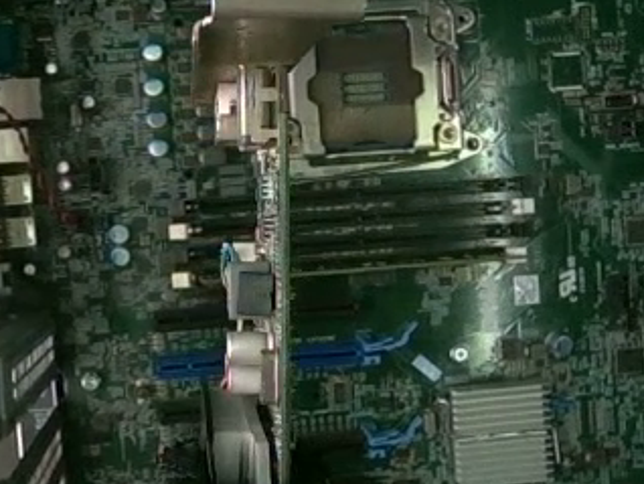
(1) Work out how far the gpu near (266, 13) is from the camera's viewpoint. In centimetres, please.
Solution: 12.3
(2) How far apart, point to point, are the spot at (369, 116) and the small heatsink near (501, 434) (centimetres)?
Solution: 15.3
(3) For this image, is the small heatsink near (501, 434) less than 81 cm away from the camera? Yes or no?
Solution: Yes.
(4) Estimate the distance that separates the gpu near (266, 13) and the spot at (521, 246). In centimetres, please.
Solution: 26.5
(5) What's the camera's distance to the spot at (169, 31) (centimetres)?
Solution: 34.2
